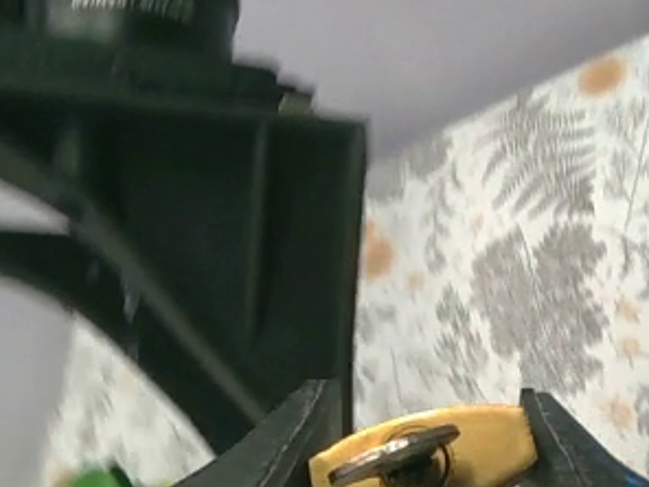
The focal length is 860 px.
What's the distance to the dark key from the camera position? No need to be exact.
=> roughly 106 mm
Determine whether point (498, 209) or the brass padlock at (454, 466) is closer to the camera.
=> the brass padlock at (454, 466)
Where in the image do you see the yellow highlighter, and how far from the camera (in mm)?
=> There isn't a yellow highlighter in this view.
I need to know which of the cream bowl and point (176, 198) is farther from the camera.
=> I can't tell, because I don't see any cream bowl.
